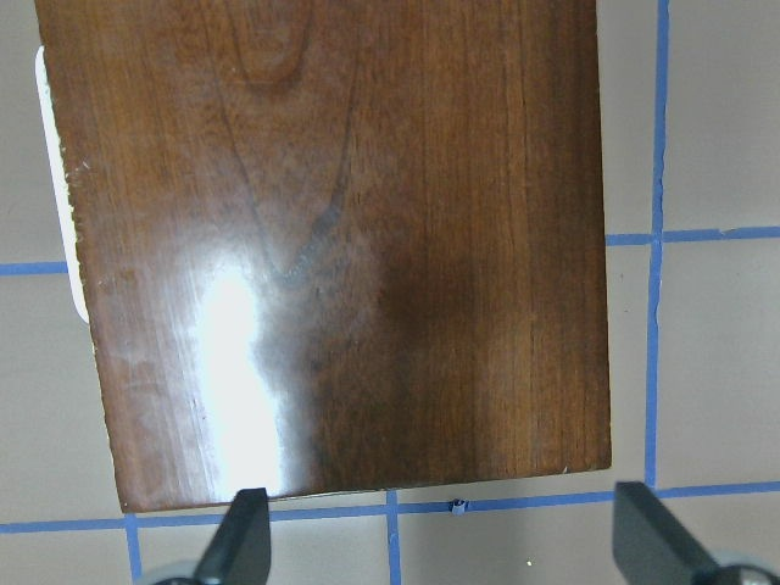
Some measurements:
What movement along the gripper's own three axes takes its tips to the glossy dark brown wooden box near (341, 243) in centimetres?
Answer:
3.9 centimeters left, 6.9 centimeters up, 12.8 centimeters forward.
